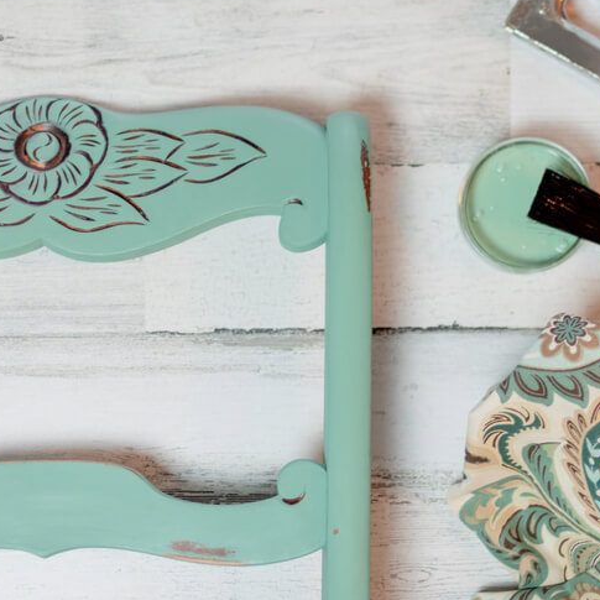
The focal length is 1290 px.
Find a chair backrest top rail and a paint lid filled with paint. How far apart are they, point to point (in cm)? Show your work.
Chair backrest top rail: pixel (38, 176), depth ≈ 78.9 cm
Paint lid filled with paint: pixel (512, 204), depth ≈ 84.4 cm
Gap across the image ≈ 30.0 cm
Depth gap = 84.4 − 78.9 = 5.5 cm
Straight-line distance = √(gap across the image² + depth gap²) = √(30.0² + 5.5²) = 30.5 cm
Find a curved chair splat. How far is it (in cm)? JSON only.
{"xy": [34, 518], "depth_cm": 77.6}
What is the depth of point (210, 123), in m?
0.788
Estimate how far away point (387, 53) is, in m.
0.852
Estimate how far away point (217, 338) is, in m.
0.859
